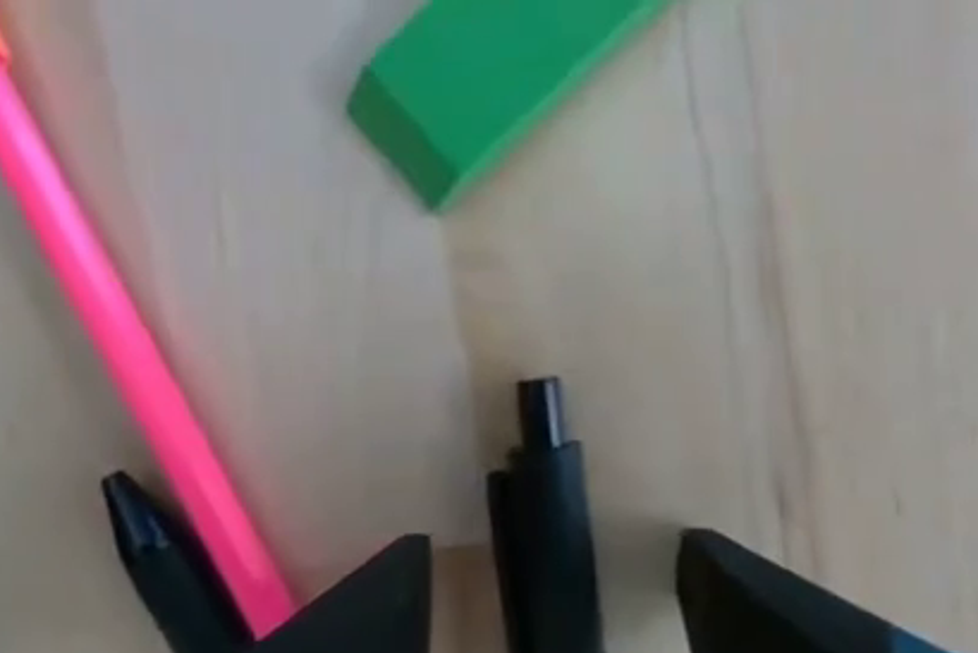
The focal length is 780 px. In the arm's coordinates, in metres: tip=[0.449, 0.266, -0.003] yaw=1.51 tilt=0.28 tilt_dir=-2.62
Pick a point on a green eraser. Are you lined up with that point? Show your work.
Green eraser: at (493, 70)
Going straight down, the gripper lands at: (572, 564)
Gap right in the image ≈ -0.010 m
Gap up in the image ≈ 0.064 m
Image right, in the arm's axes = (cos(yaw), sin(yaw)) = (cos(1.51), sin(1.51)) = (0.061, 0.998)
Image up, in the arm's axes = (-sin(yaw), cos(yaw)) = (-0.998, 0.061)
Move = gap right × image right + gap up × image up = -0.010 × (0.061, 0.998) + 0.064 × (-0.998, 0.061) = (-0.064, -0.006) m
Target = tip + move = (0.449, 0.266) + (-0.064, -0.006) = (0.385, 0.260) m
Length of the move = √((-0.064)² + (-0.006)²) = 0.064 m
Lined up (within 0.02 m)? 0.064 ≥ 0.02, so no
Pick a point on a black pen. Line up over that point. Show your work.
Black pen: at (558, 627)
Going straight down, the gripper lands at: (572, 564)
Gap right in the image ≈ -0.002 m
Gap up in the image ≈ -0.006 m
Image right, in the arm's axes = (cos(yaw), sin(yaw)) = (cos(1.51), sin(1.51)) = (0.061, 0.998)
Image up, in the arm's axes = (-sin(yaw), cos(yaw)) = (-0.998, 0.061)
Move = gap right × image right + gap up × image up = -0.002 × (0.061, 0.998) + (-0.006) × (-0.998, 0.061) = (0.006, -0.002) m
Target = tip + move = (0.449, 0.266) + (0.006, -0.002) = (0.455, 0.264) m
Length of the move = √(0.006² + (-0.002)²) = 0.006 m
Lined up before moving (within 0.02 m)? 0.006 < 0.02, so yes
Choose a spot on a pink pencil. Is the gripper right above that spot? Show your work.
Pink pencil: at (99, 285)
Going straight down, the gripper lands at: (572, 564)
Gap right in the image ≈ -0.062 m
Gap up in the image ≈ 0.038 m
Image right, in the arm's axes = (cos(yaw), sin(yaw)) = (cos(1.51), sin(1.51)) = (0.061, 0.998)
Image up, in the arm's axes = (-sin(yaw), cos(yaw)) = (-0.998, 0.061)
Move = gap right × image right + gap up × image up = -0.062 × (0.061, 0.998) + 0.038 × (-0.998, 0.061) = (-0.042, -0.060) m
Target = tip + move = (0.449, 0.266) + (-0.042, -0.060) = (0.407, 0.206) m
Length of the move = √((-0.042)² + (-0.060)²) = 0.073 m
Lined up (within 0.02 m)? 0.073 ≥ 0.02, so no
